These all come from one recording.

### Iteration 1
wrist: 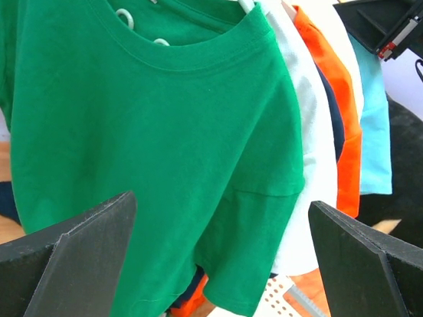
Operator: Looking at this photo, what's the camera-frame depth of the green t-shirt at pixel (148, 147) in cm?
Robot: 29.2 centimetres
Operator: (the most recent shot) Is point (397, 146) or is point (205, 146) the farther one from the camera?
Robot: point (397, 146)

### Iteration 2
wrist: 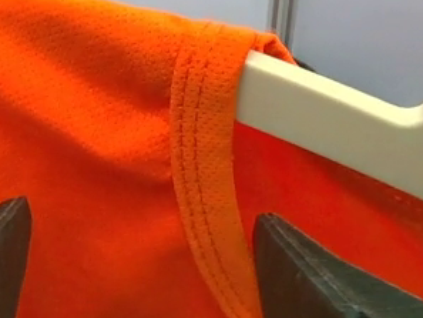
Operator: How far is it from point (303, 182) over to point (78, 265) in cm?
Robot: 6.4 centimetres
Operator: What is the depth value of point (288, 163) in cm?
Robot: 13.8 centimetres
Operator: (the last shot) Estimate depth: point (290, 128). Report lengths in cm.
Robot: 12.1 centimetres
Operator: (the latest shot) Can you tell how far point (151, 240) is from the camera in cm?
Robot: 14.1 centimetres
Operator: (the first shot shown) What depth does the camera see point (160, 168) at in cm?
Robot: 28.6 centimetres
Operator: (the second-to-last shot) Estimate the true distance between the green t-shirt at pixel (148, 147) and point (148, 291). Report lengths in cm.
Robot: 14.6 centimetres
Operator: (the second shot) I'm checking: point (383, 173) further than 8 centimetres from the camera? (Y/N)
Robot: Y
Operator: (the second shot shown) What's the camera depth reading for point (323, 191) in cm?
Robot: 14.2 centimetres
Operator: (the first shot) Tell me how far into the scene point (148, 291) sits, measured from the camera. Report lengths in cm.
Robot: 30.1 centimetres
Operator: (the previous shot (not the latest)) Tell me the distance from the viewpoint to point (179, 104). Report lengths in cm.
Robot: 26.4 centimetres
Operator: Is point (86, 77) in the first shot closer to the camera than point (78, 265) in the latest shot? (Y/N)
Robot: N
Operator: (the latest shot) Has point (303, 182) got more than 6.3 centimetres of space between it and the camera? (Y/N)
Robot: Y
